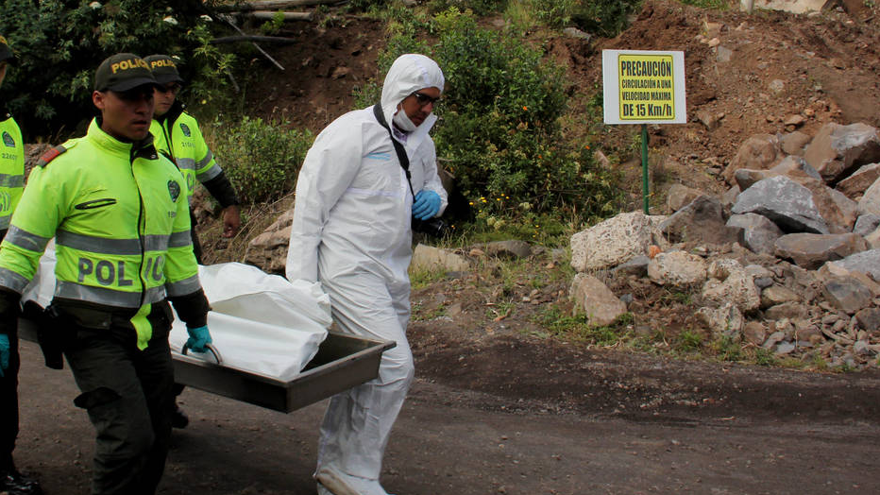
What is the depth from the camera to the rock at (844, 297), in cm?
643.0
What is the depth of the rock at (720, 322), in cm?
648.4
